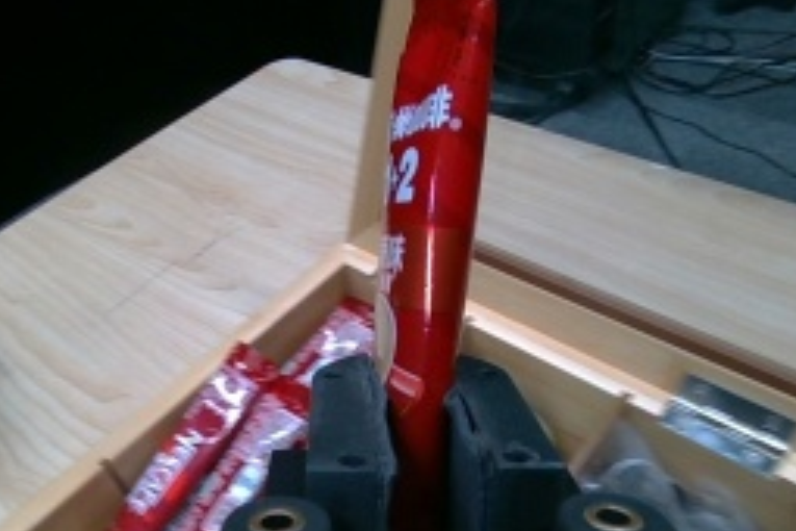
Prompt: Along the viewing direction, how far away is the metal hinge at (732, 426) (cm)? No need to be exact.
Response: Roughly 23cm.

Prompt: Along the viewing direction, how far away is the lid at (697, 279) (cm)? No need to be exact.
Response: Roughly 38cm.

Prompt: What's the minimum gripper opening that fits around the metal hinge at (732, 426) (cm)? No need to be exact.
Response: About 2cm across.

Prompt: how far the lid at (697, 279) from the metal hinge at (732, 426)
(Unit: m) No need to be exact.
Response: Estimated: 0.17m.

